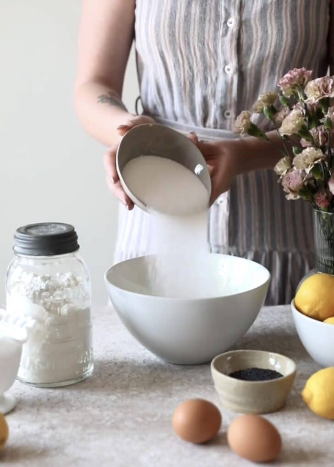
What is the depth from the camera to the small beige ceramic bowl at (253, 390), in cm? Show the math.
Edges: (210, 373), (295, 373)
Real size across the view ≈ 10.1 cm
Size in the image = 295 − 210 = 85 px
Focal length ≈ 680 px
Depth = focal length × real size ÷ size in the image = 680 × 10.1 ÷ 85 = 80.8 cm
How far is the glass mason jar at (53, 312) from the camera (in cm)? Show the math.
Edges: (44, 222), (53, 388)
Real size across the view ≈ 21.9 cm
Size in the image = √((53 − 44)² + (388 − 222)²) = 166 px
Depth = focal length × real size ÷ size in the image = 680 × 21.9 ÷ 166 = 89.7 cm
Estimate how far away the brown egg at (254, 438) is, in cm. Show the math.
Edges: (227, 438), (281, 438)
Real size across the view ≈ 5.6 cm
Size in the image = 281 − 227 = 54 px
Depth = focal length × real size ÷ size in the image = 680 × 5.6 ÷ 54 = 70.5 cm
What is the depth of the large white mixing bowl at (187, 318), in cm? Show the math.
Edges: (105, 282), (269, 282)
Real size across the view ≈ 22.4 cm
Size in the image = 269 − 105 = 164 px
Depth = focal length × real size ÷ size in the image = 680 × 22.4 ÷ 164 = 92.9 cm
